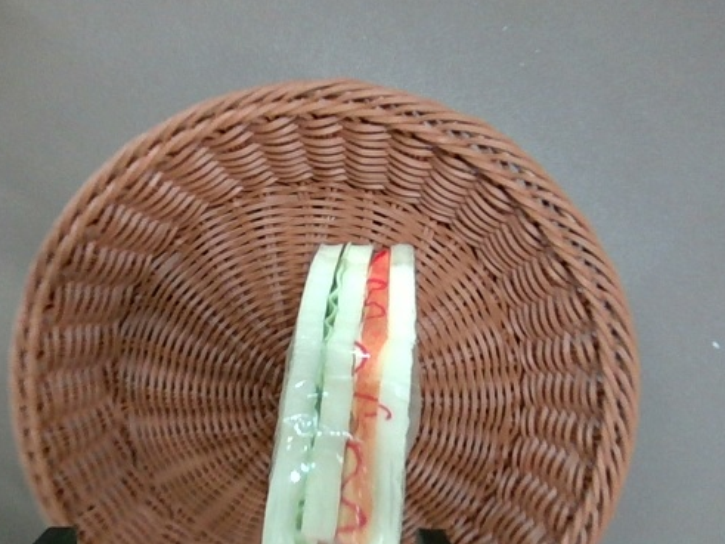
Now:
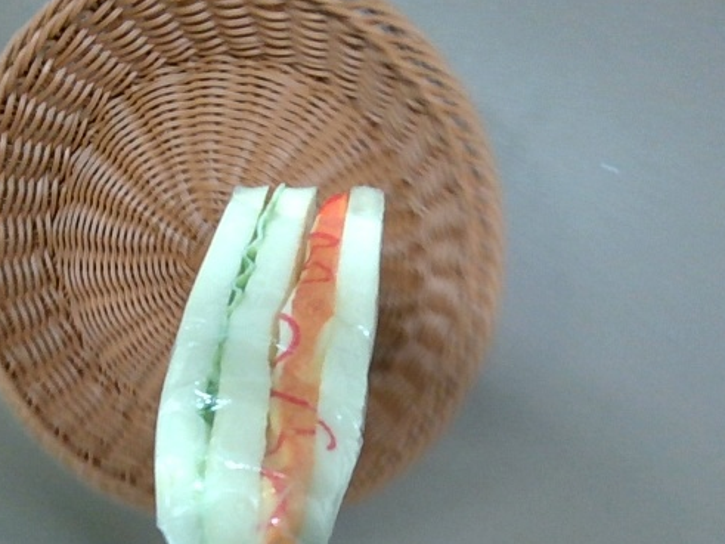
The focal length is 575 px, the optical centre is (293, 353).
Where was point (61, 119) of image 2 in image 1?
[152, 228]
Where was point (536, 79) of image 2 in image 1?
[655, 249]
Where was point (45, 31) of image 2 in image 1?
[166, 147]
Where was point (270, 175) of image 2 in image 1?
hidden
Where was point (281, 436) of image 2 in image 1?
moved
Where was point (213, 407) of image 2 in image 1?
moved
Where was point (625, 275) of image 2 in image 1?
[719, 448]
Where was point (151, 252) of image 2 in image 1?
[228, 375]
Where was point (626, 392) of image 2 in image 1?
out of view
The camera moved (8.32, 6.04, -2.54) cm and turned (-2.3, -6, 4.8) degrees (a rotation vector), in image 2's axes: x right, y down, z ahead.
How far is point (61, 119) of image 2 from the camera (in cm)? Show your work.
Match in image 1: (152, 228)
Lens distortion: small
Corrected for the turn = (152, 228) rotated by (2.3, 6, -4.8) degrees = (203, 216)
Shift in x = 203 - 61 = 142 px
Pixels from centre = 203 - 293 = -90 px
Depth = (focal length × move right - pixels from centre × move ahead) / shift = (575 × 8.32 - (-90) × (-2.54)) / 142 = (4784 - 228.6) / 142 = 4555.4 / 142 = 32.1 cm
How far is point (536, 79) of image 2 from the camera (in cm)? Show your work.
Match in image 1: (655, 249)
Lens distortion: small
Corrected for the turn = (655, 249) rotated by (2.3, 6, -4.8) degrees = (737, 181)
Shift in x = 737 - 536 = 201 px
Pixels from centre = 737 - 293 = 444 px
Depth = (focal length × move right - pixels from centre × move ahead) / shift = (575 × 8.32 - 444 × (-2.54)) / 201 = (4784 - (-1127.76)) / 201 = 5911.76 / 201 = 29.4 cm
